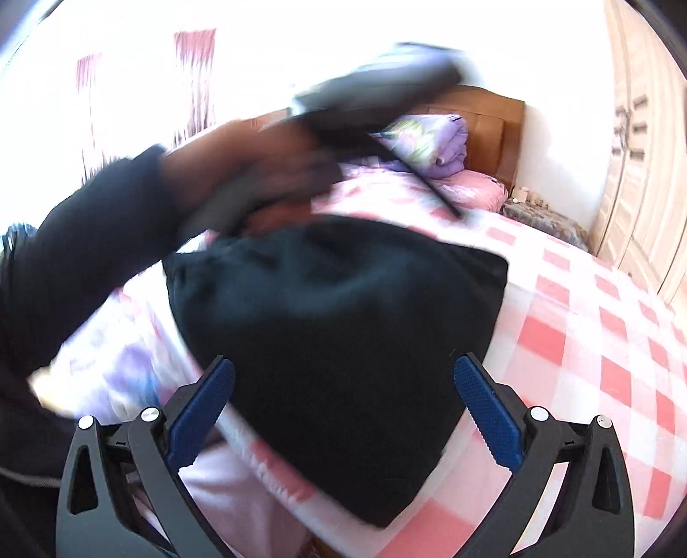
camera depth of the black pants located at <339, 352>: 15.1 cm
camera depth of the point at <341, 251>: 26.4 cm
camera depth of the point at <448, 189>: 105.7 cm
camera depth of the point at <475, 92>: 124.7 cm
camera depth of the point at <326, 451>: 11.8 cm
